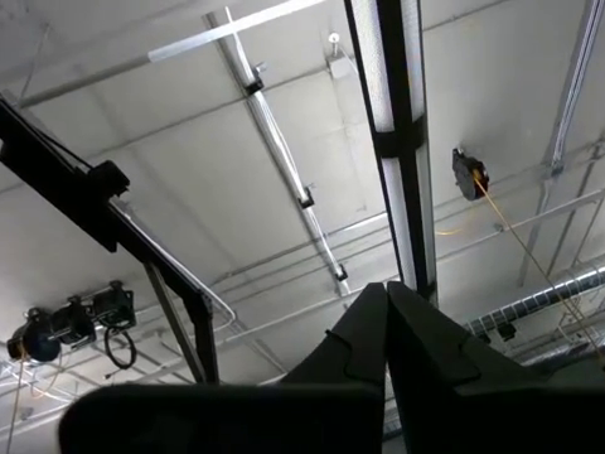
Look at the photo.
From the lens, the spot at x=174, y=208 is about 244.1 cm away.
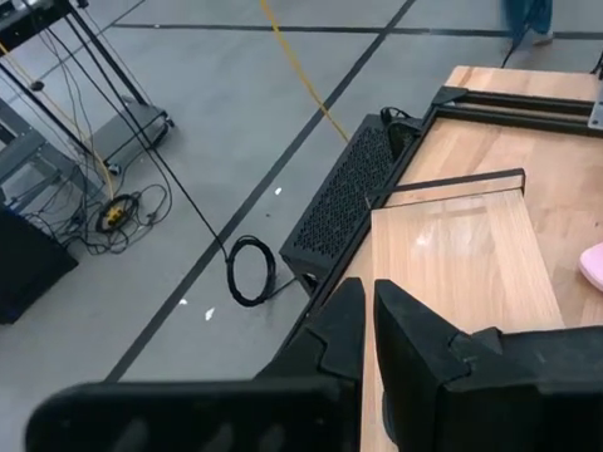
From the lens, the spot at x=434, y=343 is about 6.8 cm away.
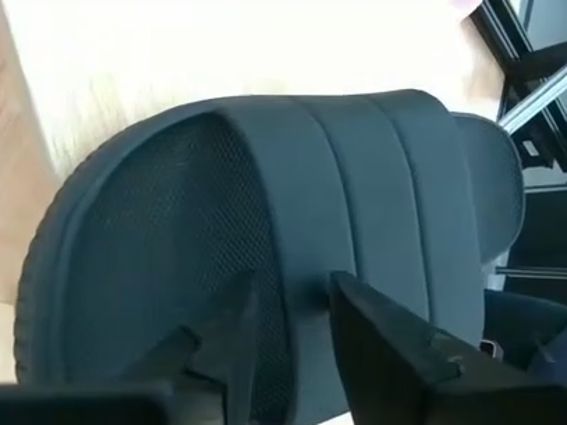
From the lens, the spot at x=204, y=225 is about 11.4 cm away.
